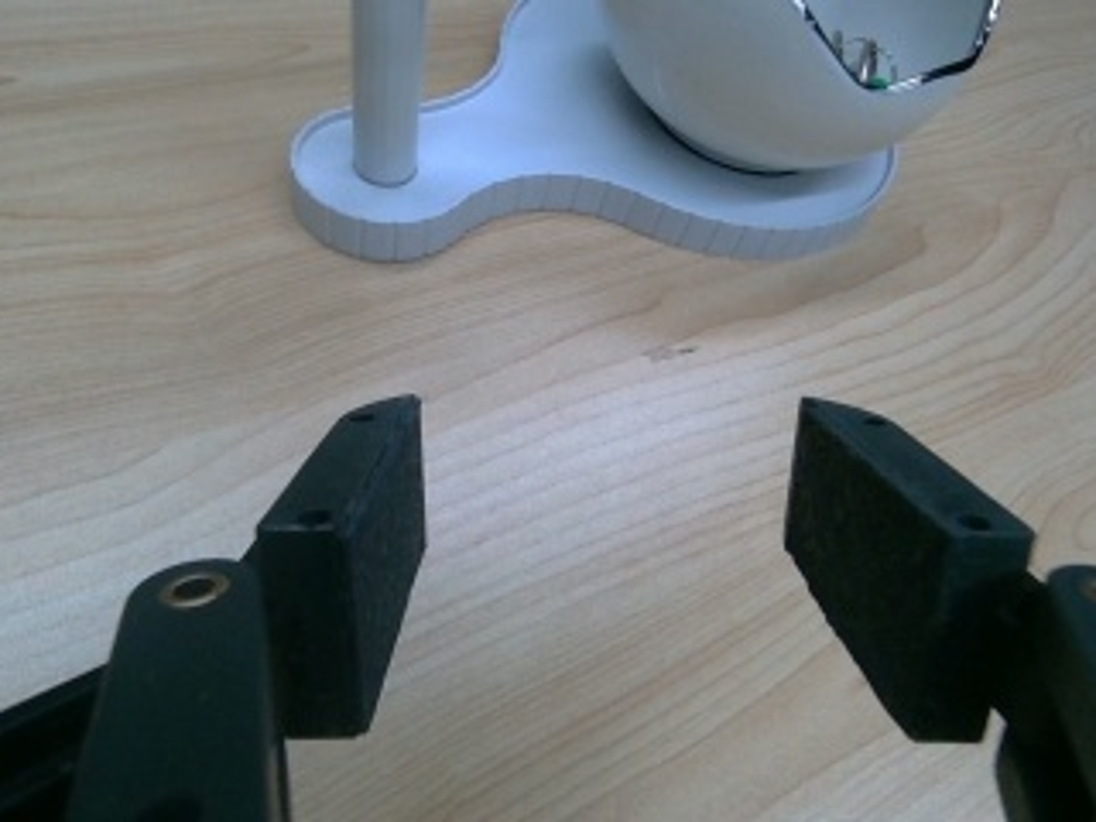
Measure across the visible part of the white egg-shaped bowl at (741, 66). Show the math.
Actual size ≈ 10.1 cm
Edges: (631, 85), (957, 85)
Size in the image = 957 - 631 = 326 px
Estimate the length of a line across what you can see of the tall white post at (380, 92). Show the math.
Actual size ≈ 1.8 cm
Edges: (354, 92), (419, 92)
Size in the image = 419 - 354 = 65 px
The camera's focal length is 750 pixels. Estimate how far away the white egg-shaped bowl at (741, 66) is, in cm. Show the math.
Depth = focal length * actual size / size in the image = 750 * 10.1 / 326 = 23.2 cm
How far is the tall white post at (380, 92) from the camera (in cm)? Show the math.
Depth = focal length * actual size / size in the image = 750 * 1.8 / 65 = 20.8 cm
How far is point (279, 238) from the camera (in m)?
0.229
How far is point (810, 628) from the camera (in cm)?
19.7
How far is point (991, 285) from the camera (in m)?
0.292
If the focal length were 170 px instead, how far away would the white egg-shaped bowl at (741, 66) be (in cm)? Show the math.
Depth = focal length * actual size / size in the image = 170 * 10.1 / 326 = 5.3 cm
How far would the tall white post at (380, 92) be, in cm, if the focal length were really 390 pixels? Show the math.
Depth = focal length * actual size / size in the image = 390 * 1.8 / 65 = 10.8 cm
